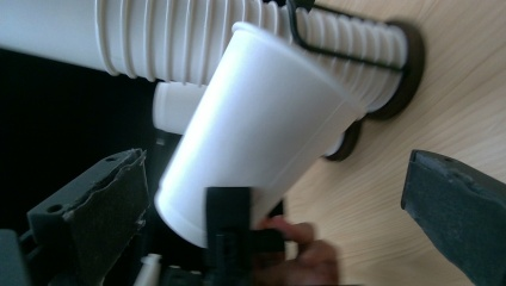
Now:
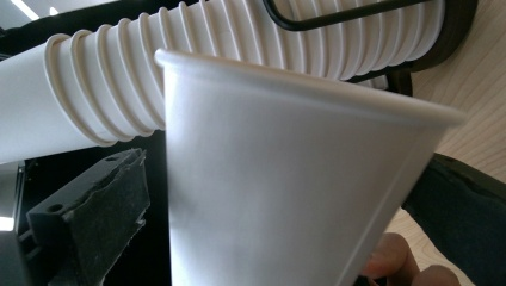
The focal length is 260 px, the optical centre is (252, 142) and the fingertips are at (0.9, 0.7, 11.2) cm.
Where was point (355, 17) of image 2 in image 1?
[345, 59]
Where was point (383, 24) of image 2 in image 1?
[360, 75]
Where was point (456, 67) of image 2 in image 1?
[394, 126]
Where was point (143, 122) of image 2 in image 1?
[157, 69]
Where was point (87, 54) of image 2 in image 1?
out of view
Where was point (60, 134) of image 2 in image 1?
[81, 46]
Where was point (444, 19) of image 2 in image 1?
[397, 90]
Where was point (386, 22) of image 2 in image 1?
[362, 74]
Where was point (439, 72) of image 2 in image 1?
[383, 127]
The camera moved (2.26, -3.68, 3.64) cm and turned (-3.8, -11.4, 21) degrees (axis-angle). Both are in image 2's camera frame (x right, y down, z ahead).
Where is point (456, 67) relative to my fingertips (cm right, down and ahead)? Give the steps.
Same point in image 1: (394, 126)
Lens distortion: small
Corrected for the turn = (394, 126) rotated by (3.8, 11.4, -21) degrees = (450, 37)
Parallax in y = 37 - 67 = -30 px
Pixels from centre = 37 - 142 = -105 px
Depth = (focal length * move down - pixels from centre * move ahead) / parallax = (260 * (-3.68) - (-105) * 3.64) / (-30) = (-956.8 - (-382.2)) / (-30) = -574.6 / (-30) = 19.2 cm
Right of the camera = (x - centre x) * depth / focal length = (456 - 252) * 19.2 / 260 = 15.1 cm
Down from the camera = (y - centre y) * depth / focal length = (67 - 142) * 19.2 / 260 = -5.5 cm
Offset = (right, down, depth) - fingertips = (15.1, -5.5, 19.2) - (0.9, 0.7, 11.2) = (14.2, -6.2, 8.0) cm
Would the fingertips close on that exact spot? no
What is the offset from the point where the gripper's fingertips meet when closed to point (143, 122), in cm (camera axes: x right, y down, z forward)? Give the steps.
Same point in image 1: (157, 69)
Lens distortion: small
Corrected for the turn = (157, 69) rotated by (3.8, 11.4, -21) degrees = (189, 84)
Parallax in x = 189 - 143 = 46 px
Pixels from centre = 189 - 252 = -63 px
Depth = (focal length * move right - pixels from centre * move ahead) / parallax = (260 * 2.26 - (-63) * 3.64) / 46 = (587.6 - (-229.32)) / 46 = 816.92 / 46 = 17.8 cm
Right of the camera = (x - centre x) * depth / focal length = (143 - 252) * 17.8 / 260 = -7.5 cm
Down from the camera = (y - centre y) * depth / focal length = (122 - 142) * 17.8 / 260 = -1.4 cm
Offset = (right, down, depth) - fingertips = (-7.5, -1.4, 17.8) - (0.9, 0.7, 11.2) = (-8.4, -2.1, 6.6) cm
Would the fingertips close on that exact spot? no
